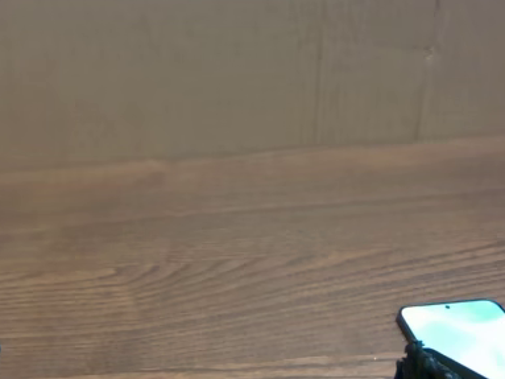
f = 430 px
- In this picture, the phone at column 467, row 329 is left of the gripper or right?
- Right!
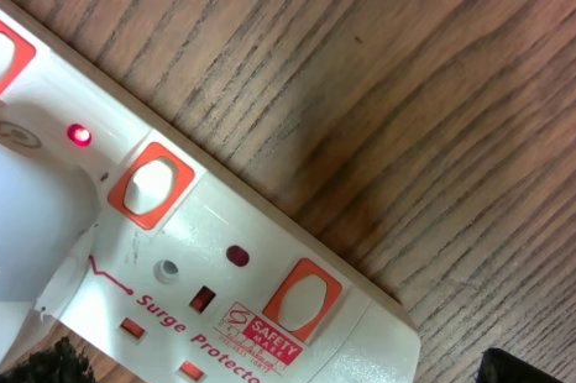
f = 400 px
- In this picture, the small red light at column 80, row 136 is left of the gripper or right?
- Left!
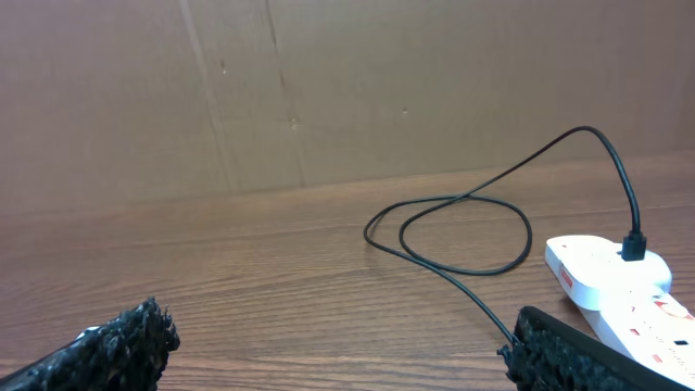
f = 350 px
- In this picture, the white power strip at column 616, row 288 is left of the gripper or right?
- Right!
